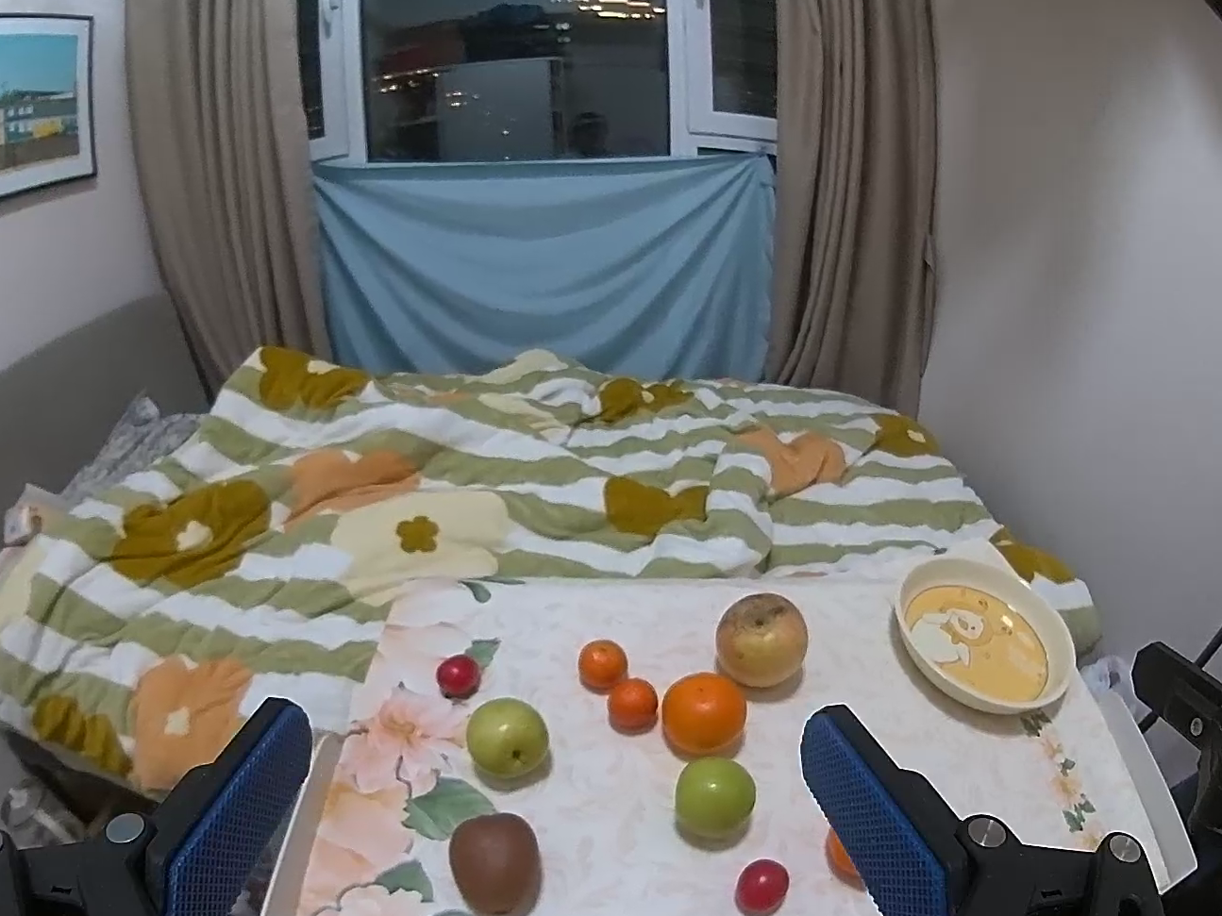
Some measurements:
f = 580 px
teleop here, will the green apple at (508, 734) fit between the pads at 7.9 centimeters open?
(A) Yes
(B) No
(A) Yes
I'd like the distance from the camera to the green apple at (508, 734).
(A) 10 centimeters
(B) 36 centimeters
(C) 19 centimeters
(B) 36 centimeters
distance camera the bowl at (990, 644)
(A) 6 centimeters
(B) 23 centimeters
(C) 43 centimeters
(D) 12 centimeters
(C) 43 centimeters
